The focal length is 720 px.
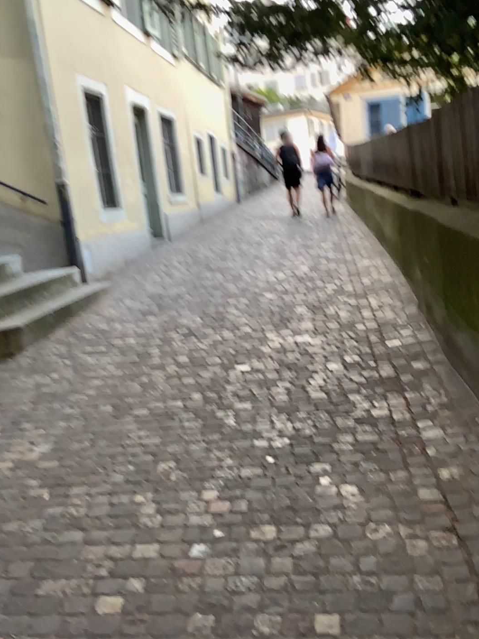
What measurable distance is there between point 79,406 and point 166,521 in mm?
1562

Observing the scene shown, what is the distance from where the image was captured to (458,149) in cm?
386

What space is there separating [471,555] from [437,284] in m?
2.09

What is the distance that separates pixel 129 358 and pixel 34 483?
6.02ft

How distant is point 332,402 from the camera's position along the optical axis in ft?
12.6

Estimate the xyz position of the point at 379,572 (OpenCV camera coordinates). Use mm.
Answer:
(465, 838, 2342)

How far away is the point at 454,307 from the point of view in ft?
12.6

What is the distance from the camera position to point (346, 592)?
226 centimetres

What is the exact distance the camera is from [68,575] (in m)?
2.51

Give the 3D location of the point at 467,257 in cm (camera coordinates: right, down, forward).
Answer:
(113, -31, 352)

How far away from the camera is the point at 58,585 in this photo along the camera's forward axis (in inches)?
96.6

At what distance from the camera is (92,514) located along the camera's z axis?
2911 millimetres

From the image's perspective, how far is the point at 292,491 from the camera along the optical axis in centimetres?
294

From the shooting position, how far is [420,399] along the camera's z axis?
3.73 metres

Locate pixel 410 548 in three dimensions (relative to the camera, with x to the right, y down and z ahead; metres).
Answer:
(0.59, 0.80, 2.45)
